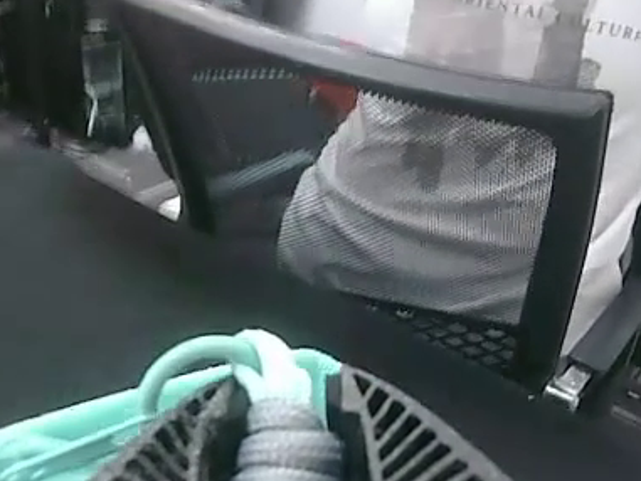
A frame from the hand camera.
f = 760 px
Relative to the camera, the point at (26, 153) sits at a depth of 77.1 centimeters.
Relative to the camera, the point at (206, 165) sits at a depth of 82.6 centimeters.
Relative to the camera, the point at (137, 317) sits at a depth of 54.6 centimeters.
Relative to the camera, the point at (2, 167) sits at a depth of 74.2 centimeters.
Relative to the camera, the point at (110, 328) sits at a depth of 53.2 centimeters.
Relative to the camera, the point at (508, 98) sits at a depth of 52.6 centimeters.
